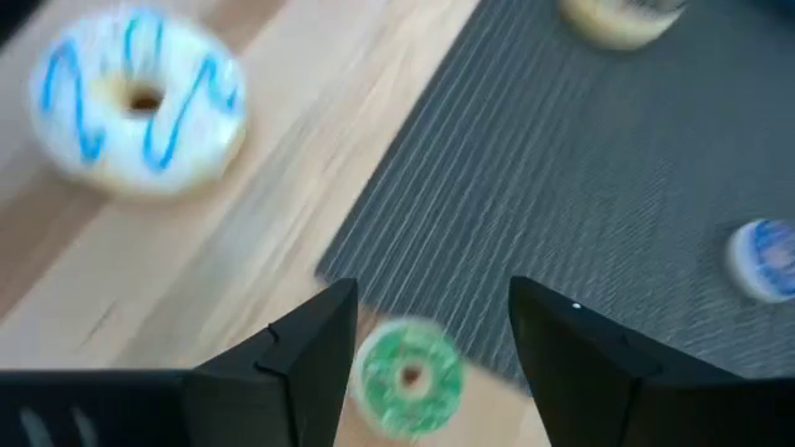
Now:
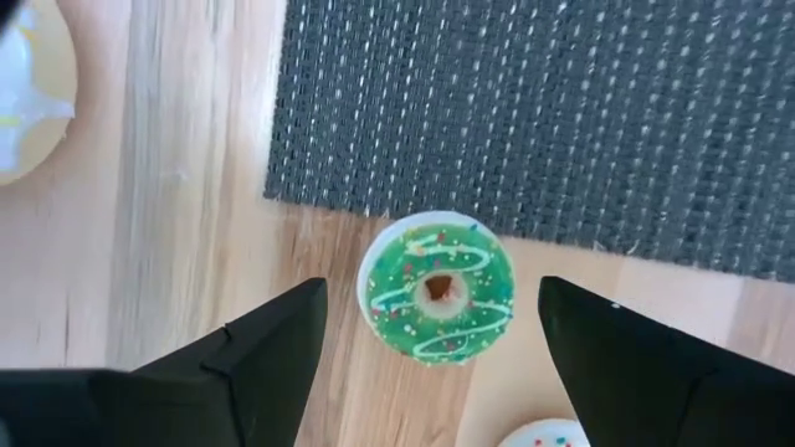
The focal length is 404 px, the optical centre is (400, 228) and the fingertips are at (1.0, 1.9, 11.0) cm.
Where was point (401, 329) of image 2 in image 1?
[381, 395]
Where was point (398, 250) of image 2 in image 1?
[399, 334]
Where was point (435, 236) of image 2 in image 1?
[426, 332]
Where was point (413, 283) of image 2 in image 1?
[399, 364]
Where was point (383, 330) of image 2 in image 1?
[369, 392]
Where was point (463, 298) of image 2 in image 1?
[427, 387]
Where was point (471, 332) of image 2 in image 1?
[426, 414]
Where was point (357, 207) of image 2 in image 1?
[371, 302]
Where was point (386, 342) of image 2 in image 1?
[369, 403]
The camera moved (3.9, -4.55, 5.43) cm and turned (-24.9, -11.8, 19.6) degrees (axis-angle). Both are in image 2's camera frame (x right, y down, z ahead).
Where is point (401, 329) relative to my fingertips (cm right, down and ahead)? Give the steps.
In image 1: (381, 395)
Lens distortion: small
Corrected for the turn = (381, 395) rotated by (24.9, 11.8, -19.6) degrees = (488, 198)
Parallax in y = 198 - 329 = -131 px
Pixels from centre = 198 - 228 = -30 px
Depth = (focal length * move down - pixels from centre * move ahead) / parallax = (404 * (-4.55) - (-30) * 5.43) / (-131) = (-1838.2 - (-162.9)) / (-131) = -1675.3 / (-131) = 12.8 cm
Right of the camera = (x - centre x) * depth / focal length = (401 - 400) * 12.8 / 404 = 0.0 cm
Down from the camera = (y - centre y) * depth / focal length = (329 - 228) * 12.8 / 404 = 3.2 cm
From the fingertips = (right, down, depth) - fingertips = (0.0, 3.2, 12.8) - (1.0, 1.9, 11.0) = (-1.0, 1.3, 1.8) cm
Would the fingertips close on that exact spot? no
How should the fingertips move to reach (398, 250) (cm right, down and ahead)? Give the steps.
In image 1: (399, 334)
Lens distortion: small
Corrected for the turn = (399, 334) rotated by (24.9, 11.8, -19.6) degrees = (488, 138)
Parallax in y = 138 - 250 = -112 px
Pixels from centre = 138 - 228 = -90 px
Depth = (focal length * move down - pixels from centre * move ahead) / parallax = (404 * (-4.55) - (-90) * 5.43) / (-112) = (-1838.2 - (-488.7)) / (-112) = -1349.5 / (-112) = 12.0 cm
Right of the camera = (x - centre x) * depth / focal length = (398 - 400) * 12.0 / 404 = -0.1 cm
Down from the camera = (y - centre y) * depth / focal length = (250 - 228) * 12.0 / 404 = 0.7 cm
From the fingertips = (right, down, depth) - fingertips = (-0.1, 0.7, 12.0) - (1.0, 1.9, 11.0) = (-1.1, -1.2, 1.0) cm
Would the fingertips close on that exact spot? maybe
